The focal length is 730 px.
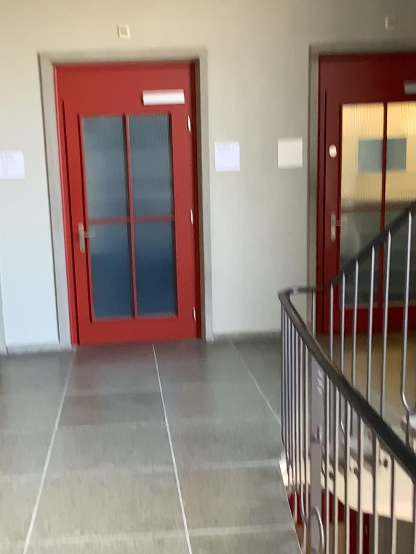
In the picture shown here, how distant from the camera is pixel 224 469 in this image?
150 inches

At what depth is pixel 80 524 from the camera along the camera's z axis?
3.20m

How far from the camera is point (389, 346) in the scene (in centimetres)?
321

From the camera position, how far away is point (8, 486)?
3.57 m

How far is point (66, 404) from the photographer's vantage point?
486 centimetres

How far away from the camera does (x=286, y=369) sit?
368 cm

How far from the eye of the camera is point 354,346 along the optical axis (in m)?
3.51

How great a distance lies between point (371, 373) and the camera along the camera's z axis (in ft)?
11.0

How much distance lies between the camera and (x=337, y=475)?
2335 mm
